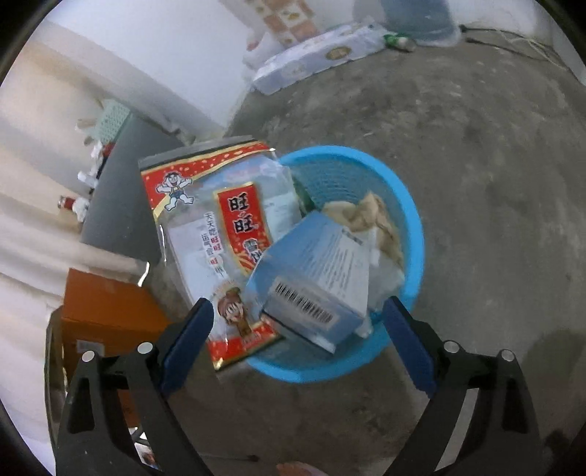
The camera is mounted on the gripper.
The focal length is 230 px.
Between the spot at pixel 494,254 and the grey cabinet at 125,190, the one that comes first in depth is the spot at pixel 494,254.
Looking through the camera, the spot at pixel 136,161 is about 0.717 metres away.
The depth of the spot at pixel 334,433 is 0.308 metres.
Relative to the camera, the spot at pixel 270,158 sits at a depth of 0.254 metres.
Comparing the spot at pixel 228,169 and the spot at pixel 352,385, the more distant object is the spot at pixel 352,385.
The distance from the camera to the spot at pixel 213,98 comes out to 0.817 metres.
